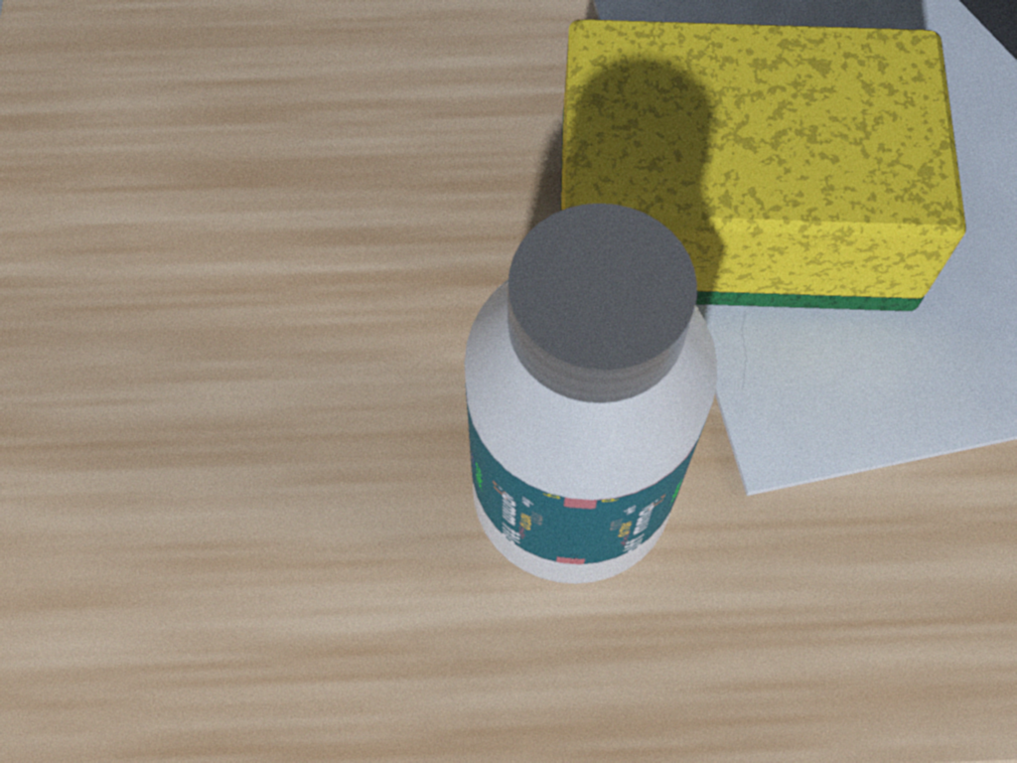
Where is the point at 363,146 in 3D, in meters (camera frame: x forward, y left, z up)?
(0.325, 0.037, 0.060)

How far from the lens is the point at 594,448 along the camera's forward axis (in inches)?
8.41

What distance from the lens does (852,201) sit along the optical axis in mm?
273

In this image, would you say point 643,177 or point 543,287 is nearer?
point 543,287

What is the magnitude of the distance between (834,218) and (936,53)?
0.052 meters

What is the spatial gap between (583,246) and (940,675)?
0.134m

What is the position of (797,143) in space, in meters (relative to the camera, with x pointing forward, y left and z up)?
(0.279, -0.063, 0.052)

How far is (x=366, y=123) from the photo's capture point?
1.077 ft

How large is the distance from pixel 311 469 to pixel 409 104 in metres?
0.103

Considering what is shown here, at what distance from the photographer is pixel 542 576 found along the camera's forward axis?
27.8 centimetres

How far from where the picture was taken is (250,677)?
0.270 m

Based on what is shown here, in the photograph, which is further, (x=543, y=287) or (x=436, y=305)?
(x=436, y=305)

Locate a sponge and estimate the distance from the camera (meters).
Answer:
(772, 154), 0.278 meters

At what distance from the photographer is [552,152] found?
12.79 inches

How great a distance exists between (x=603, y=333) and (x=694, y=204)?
8.5cm

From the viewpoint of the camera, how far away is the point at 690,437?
221 mm

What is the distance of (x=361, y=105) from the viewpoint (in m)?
0.331
